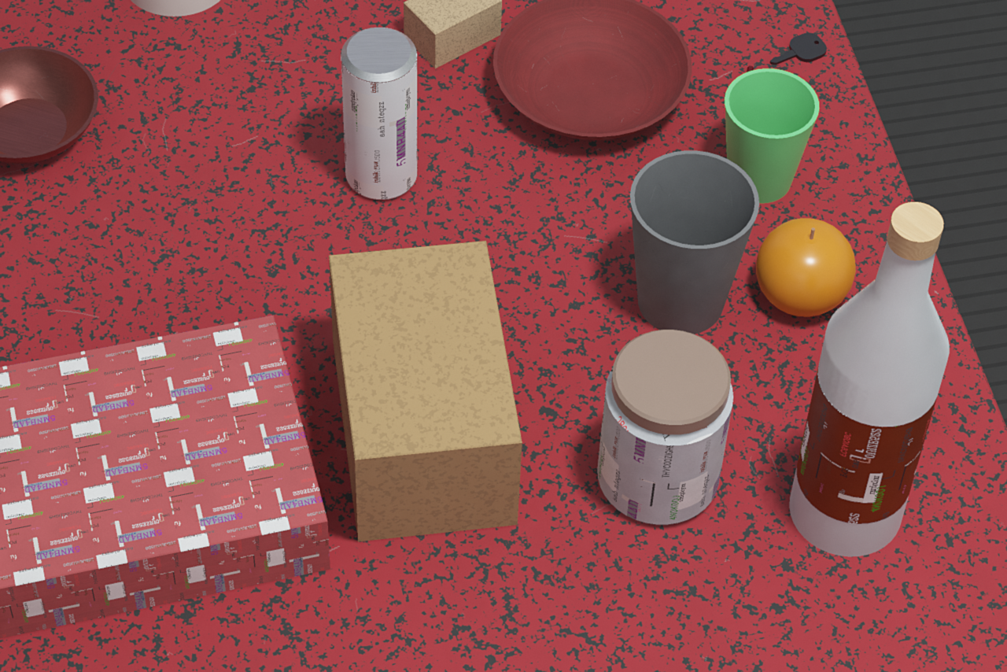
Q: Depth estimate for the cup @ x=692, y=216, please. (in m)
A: Approximately 1.73 m.
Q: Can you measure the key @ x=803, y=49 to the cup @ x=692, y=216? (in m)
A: Approximately 0.24 m.
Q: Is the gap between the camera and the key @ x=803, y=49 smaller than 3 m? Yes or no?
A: Yes.
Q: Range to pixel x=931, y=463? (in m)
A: Approximately 1.67 m.
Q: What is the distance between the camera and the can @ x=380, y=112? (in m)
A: Approximately 1.72 m.
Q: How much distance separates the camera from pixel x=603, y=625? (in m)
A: Approximately 1.58 m.
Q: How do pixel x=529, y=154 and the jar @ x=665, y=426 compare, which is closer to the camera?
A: The jar @ x=665, y=426.
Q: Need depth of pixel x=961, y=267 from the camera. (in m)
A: Approximately 2.94 m.
